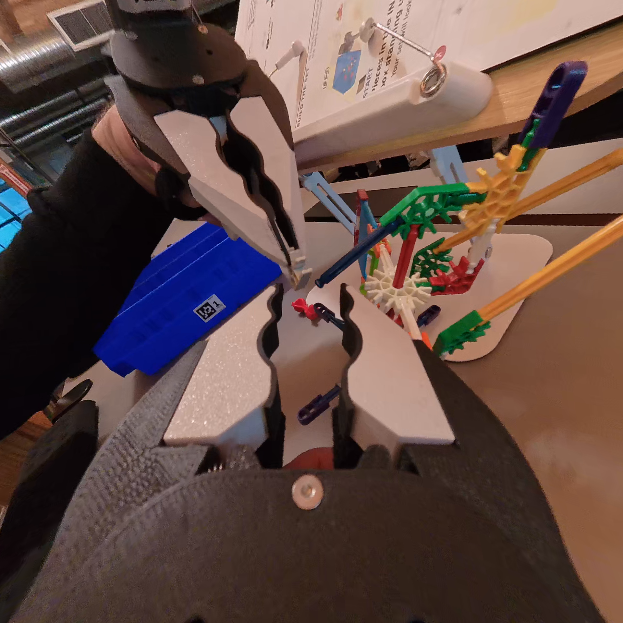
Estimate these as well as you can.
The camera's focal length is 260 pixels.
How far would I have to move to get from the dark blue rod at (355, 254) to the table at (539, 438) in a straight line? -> ~15.2 centimetres
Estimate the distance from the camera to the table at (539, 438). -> ~15.2 centimetres
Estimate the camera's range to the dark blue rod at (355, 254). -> ~13.4 centimetres
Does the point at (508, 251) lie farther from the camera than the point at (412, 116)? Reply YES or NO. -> YES
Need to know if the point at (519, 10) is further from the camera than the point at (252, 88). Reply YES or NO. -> NO
